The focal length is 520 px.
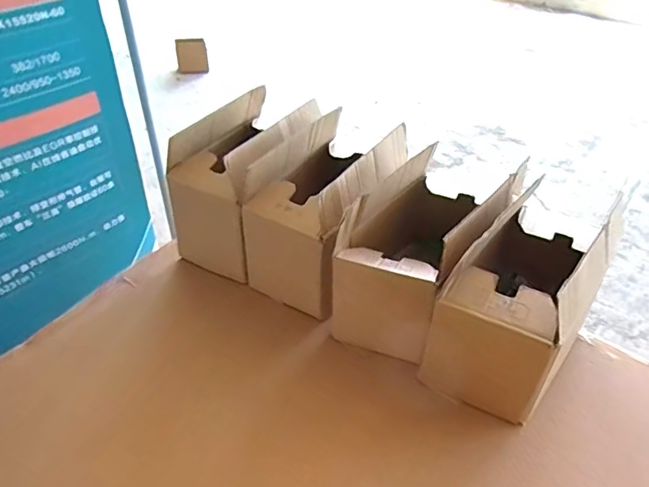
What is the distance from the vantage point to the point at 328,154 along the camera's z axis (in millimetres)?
795

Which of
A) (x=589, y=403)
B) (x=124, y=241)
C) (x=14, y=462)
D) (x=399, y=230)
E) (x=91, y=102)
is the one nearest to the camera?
(x=14, y=462)

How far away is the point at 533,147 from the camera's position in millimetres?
2569

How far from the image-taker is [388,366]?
0.696 meters

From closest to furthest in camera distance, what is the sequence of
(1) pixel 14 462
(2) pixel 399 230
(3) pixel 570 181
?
(1) pixel 14 462 → (2) pixel 399 230 → (3) pixel 570 181

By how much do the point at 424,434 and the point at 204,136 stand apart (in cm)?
51.1

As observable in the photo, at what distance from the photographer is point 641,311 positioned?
1.795 m

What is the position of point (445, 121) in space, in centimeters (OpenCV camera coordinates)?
(64.2, -64.9, 276.4)

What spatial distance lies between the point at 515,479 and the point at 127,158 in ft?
2.808

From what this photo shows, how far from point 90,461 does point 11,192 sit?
0.504m

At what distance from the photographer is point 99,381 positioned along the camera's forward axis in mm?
677

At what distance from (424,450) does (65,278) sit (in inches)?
30.44

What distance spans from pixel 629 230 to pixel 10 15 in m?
2.186

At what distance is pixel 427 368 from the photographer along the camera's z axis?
26.62 inches

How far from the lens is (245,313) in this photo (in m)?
0.766

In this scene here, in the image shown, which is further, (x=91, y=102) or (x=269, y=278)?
(x=91, y=102)

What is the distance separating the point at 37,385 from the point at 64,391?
0.035 metres

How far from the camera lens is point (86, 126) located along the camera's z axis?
3.056ft

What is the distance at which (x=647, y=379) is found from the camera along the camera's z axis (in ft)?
2.225

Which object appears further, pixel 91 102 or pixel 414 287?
pixel 91 102

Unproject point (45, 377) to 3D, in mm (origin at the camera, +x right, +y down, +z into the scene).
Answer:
(-358, 173, 669)

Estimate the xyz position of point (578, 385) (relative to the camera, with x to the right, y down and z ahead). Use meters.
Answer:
(0.326, 0.183, 0.669)

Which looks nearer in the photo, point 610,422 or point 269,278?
point 610,422
